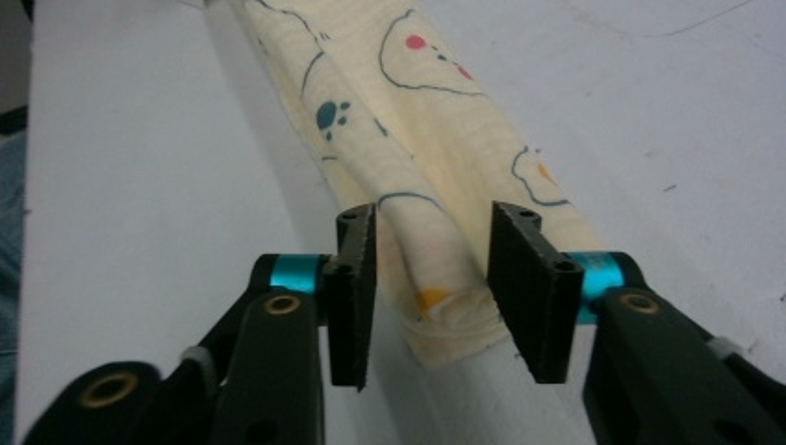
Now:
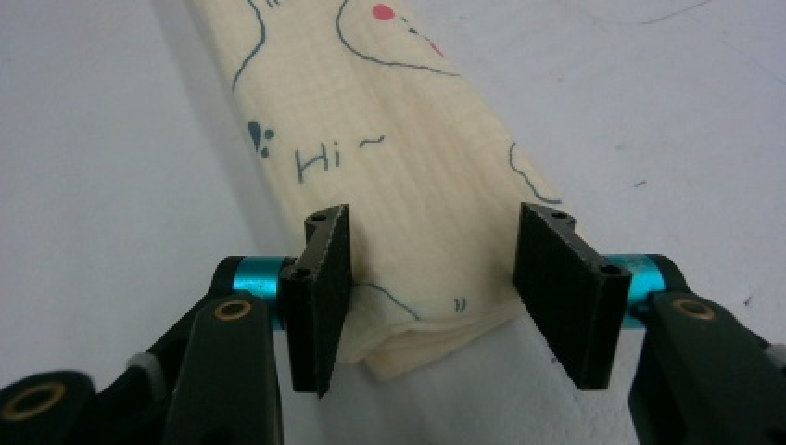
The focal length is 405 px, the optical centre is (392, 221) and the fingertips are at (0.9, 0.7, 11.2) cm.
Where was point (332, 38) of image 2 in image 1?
[376, 71]
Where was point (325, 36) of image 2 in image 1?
[370, 70]
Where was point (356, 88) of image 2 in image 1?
[392, 112]
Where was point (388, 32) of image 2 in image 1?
[418, 60]
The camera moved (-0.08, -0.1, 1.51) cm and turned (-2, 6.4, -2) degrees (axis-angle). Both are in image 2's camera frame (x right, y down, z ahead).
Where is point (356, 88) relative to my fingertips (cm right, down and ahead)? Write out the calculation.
In image 1: (392, 112)
Lens distortion: small
Corrected for the turn = (392, 112) rotated by (2, -6.4, 2) degrees = (350, 95)
Disparity in y = 95 - 88 = 7 px, too small to triangulate
Depth by eye ~ 12.4 cm
Right of the camera = (x - centre x) * depth / focal length = (356 - 392) * 12.4 / 405 = -1.1 cm
Down from the camera = (y - centre y) * depth / focal length = (88 - 221) * 12.4 / 405 = -4.1 cm
Offset = (right, down, depth) - fingertips = (-1.1, -4.1, 12.4) - (0.9, 0.7, 11.2) = (-2.0, -4.8, 1.2) cm
Between the fingers? no
